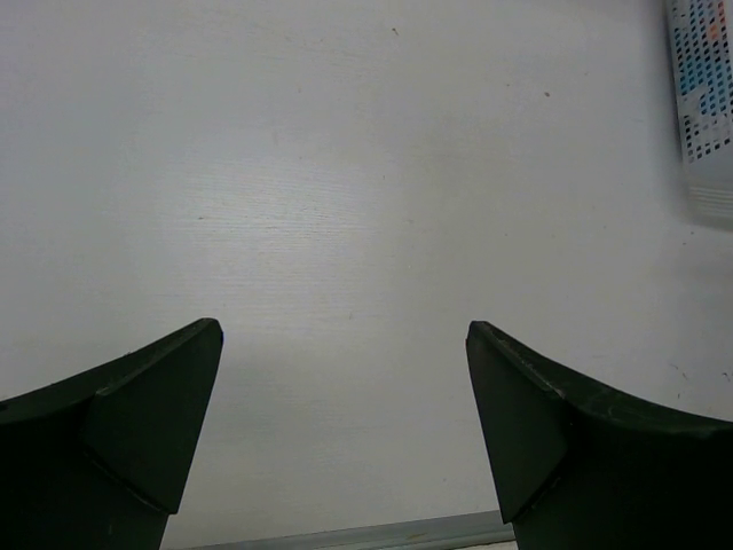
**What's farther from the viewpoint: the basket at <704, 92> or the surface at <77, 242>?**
the basket at <704, 92>

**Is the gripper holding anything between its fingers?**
No, there is nothing between the gripper's fingers.

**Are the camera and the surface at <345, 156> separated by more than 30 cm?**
yes

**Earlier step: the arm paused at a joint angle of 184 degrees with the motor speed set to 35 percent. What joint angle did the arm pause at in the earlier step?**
184 degrees

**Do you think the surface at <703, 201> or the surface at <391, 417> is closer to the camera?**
the surface at <391, 417>

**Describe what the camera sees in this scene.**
The view looks down on a mostly empty, pale surface with a few small dark specks and marks on it. Two dark gripper fingers reach in from the lower corners. A white container with rows of holes is partly visible at the upper right.

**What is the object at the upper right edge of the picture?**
A white basket with holes

